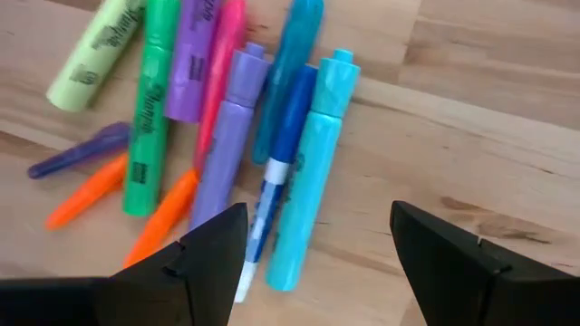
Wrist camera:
Suppose the image is rotated so its left edge becomes the top edge. Would the teal marker at (337, 77) be above or below the green marker at (111, 27)?

below

If this shot were printed on clear film and looked at from the back, would the green marker at (111, 27) appear on the left or right of the purple marker at (248, 71)?

right

Trimming the image upward from its lower edge, which of the green marker at (111, 27) or the teal marker at (337, 77) is the last to be trimmed off?

the green marker

